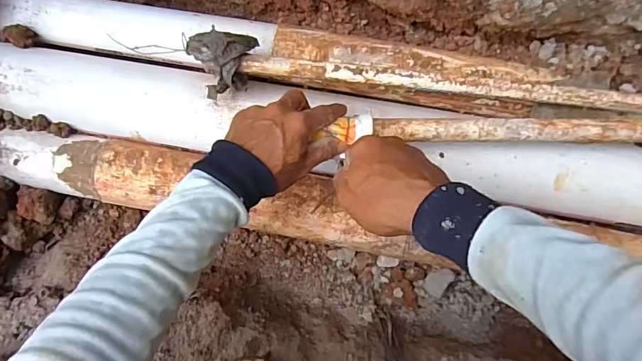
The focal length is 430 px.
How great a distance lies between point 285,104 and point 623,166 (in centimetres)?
42.4

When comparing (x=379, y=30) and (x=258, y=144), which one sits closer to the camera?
(x=258, y=144)

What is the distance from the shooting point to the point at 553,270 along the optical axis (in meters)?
0.264

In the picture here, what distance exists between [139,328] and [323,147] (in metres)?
0.241

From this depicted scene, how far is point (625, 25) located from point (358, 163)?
38.4 cm

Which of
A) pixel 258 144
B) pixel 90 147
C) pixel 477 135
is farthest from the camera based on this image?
pixel 90 147

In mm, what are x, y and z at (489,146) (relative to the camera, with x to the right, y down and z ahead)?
(207, -45, 567)

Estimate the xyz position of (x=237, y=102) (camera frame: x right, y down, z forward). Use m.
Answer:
(-0.112, -0.102, 0.551)

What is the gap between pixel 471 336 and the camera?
62.3cm

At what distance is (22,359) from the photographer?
0.269 meters

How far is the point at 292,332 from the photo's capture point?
21.57 inches

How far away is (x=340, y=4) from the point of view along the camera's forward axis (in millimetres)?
563

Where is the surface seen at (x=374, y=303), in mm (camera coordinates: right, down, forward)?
(68, 167, 614)

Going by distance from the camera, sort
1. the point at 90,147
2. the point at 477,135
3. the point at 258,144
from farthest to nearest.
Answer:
the point at 90,147 > the point at 477,135 > the point at 258,144

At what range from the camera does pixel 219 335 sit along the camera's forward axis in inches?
20.12

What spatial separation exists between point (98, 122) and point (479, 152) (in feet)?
1.656

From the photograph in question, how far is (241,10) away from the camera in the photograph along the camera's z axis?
590 millimetres

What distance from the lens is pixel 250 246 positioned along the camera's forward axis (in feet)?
2.115

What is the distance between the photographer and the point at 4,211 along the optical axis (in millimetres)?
541

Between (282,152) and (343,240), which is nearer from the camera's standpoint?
(282,152)

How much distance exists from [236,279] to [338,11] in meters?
0.392

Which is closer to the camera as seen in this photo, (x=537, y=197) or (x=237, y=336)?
(x=237, y=336)

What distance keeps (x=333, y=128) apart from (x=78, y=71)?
35.9 centimetres
